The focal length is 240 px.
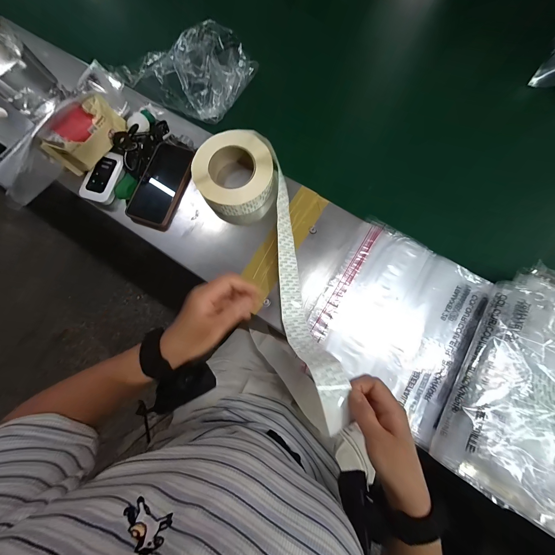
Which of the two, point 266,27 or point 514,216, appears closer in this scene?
point 514,216

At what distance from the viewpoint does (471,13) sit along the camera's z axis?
2.467 ft

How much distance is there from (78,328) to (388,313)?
1.343 meters

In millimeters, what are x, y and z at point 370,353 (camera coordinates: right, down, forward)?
(145, 118, 378)

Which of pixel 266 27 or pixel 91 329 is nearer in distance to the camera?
pixel 266 27

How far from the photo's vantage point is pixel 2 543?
13.7 centimetres

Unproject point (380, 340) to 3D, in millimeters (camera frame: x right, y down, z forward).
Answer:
(162, 99, 381)

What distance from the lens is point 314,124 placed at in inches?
43.06

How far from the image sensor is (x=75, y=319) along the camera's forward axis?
1132mm

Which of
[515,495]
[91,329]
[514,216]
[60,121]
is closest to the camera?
[515,495]

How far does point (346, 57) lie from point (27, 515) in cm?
137.1

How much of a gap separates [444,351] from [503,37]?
0.980m

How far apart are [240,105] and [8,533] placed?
1.242 meters

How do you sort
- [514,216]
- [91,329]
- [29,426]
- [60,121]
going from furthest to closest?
1. [91,329]
2. [514,216]
3. [60,121]
4. [29,426]

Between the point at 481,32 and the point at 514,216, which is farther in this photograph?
the point at 481,32

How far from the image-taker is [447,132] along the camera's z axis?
2.803 feet

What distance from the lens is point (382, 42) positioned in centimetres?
91.4

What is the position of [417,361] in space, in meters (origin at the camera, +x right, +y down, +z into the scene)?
(0.214, 0.129, 0.373)

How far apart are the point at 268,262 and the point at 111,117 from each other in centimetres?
39.0

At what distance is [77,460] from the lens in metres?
0.229

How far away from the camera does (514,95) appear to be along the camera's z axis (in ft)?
2.293

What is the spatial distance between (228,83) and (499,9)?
0.883m

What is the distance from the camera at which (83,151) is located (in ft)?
1.380
